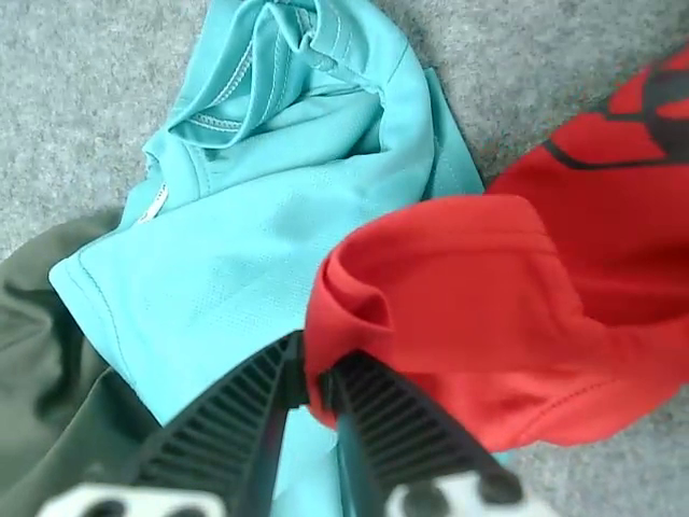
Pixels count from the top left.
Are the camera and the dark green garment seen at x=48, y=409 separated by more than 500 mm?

No.

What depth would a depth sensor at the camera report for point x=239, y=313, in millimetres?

189 mm.

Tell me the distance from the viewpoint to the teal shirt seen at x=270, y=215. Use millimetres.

187 mm.

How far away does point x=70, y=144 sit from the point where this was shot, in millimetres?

256 mm.

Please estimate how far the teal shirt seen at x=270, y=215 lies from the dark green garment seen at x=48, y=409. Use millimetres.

128 mm.

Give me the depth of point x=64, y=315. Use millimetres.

228 mm.

